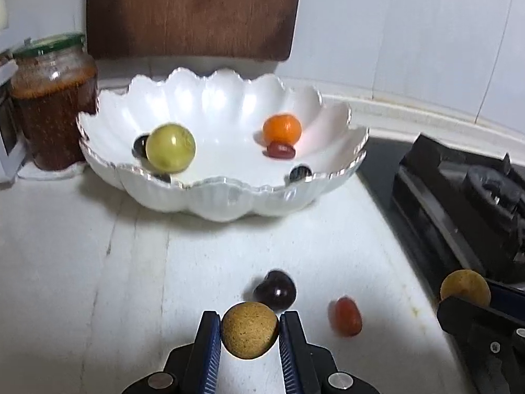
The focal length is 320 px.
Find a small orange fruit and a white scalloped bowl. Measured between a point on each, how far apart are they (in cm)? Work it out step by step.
Small orange fruit: at (283, 127), depth ≈ 34.1 cm
White scalloped bowl: at (210, 103), depth ≈ 39.7 cm
Gap in the image plane ≈ 10.4 cm
Depth gap = 39.7 - 34.1 = 5.6 cm
Total distance = √(gap in the image plane² + depth gap²) = √(10.4² + 5.6²) = 11.8 cm
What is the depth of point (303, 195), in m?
0.233
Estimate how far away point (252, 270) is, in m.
0.241
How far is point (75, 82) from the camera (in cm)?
26.1
